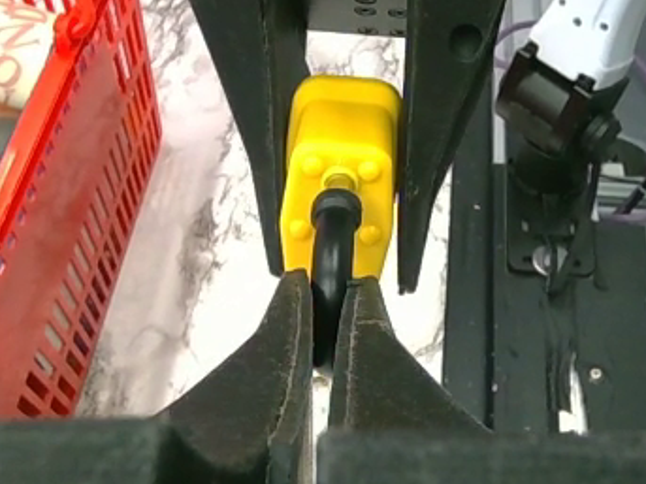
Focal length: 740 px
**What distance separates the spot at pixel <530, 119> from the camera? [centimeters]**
53.1

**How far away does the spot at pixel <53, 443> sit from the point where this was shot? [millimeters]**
35

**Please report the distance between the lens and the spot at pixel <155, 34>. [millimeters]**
762

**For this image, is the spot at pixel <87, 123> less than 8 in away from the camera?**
No

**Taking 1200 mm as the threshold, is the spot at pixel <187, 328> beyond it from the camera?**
No

